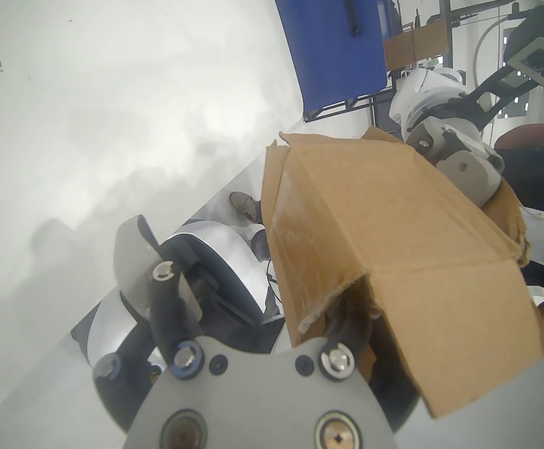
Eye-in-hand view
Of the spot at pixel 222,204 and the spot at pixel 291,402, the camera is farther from the spot at pixel 222,204.
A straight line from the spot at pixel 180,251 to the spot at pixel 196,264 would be 8.0 cm long.
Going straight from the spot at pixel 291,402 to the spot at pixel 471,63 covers 554.0 cm.
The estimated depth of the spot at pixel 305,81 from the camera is 51.2 cm.
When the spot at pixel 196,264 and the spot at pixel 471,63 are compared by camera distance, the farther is the spot at pixel 471,63.
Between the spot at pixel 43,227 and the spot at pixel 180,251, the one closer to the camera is the spot at pixel 43,227.
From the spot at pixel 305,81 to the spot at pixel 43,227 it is 58.8 cm.
